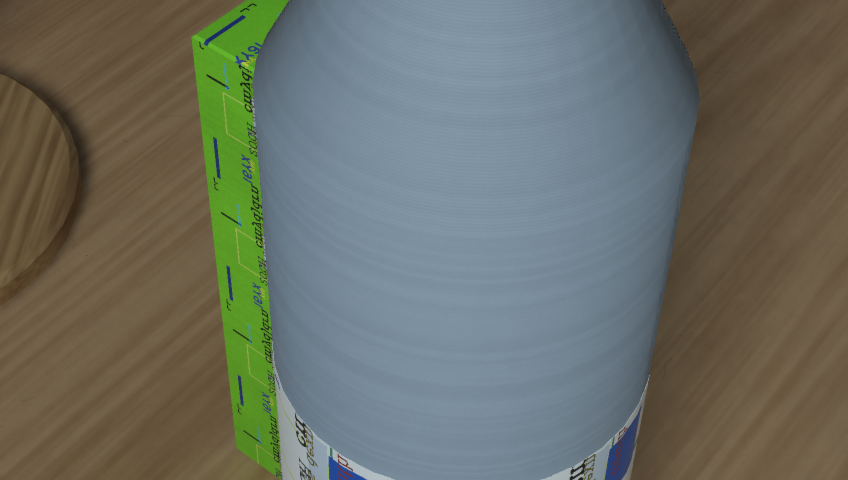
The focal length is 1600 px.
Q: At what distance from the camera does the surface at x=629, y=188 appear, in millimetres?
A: ~292 mm
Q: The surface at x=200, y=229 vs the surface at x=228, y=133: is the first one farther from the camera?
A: yes
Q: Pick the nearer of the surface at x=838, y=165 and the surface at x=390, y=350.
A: the surface at x=390, y=350
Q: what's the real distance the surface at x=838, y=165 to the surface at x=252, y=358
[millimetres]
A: ~274 mm
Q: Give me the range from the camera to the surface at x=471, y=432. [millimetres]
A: ~326 mm
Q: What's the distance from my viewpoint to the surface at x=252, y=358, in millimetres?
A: ~493 mm
